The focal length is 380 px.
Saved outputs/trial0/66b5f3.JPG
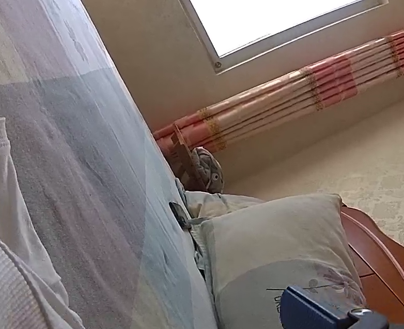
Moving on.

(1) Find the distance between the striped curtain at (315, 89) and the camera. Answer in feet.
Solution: roughly 7.6ft
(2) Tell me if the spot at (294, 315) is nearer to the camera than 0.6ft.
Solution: yes
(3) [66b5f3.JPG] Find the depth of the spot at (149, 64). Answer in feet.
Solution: roughly 7.5ft
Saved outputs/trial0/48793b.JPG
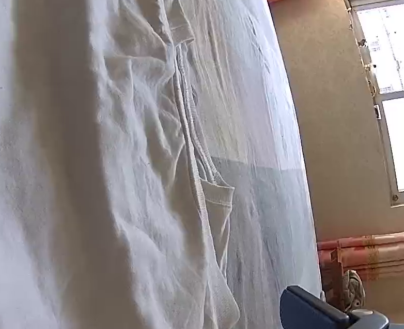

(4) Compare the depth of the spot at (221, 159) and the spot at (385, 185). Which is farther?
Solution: the spot at (385, 185)
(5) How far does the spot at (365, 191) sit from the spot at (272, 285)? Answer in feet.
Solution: roughly 6.5ft
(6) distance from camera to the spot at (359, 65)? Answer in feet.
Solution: roughly 7.5ft
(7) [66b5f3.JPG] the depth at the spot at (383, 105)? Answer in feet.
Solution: roughly 8.2ft
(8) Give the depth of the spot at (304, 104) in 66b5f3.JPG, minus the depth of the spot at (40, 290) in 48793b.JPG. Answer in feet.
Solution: 7.2ft
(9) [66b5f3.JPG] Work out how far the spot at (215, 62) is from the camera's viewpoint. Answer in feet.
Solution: roughly 7.8ft
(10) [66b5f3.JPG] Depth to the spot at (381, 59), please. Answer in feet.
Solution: roughly 7.6ft
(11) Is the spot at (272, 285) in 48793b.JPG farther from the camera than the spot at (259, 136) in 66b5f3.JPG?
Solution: no
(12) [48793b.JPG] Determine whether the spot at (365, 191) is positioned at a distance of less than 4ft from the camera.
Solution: no
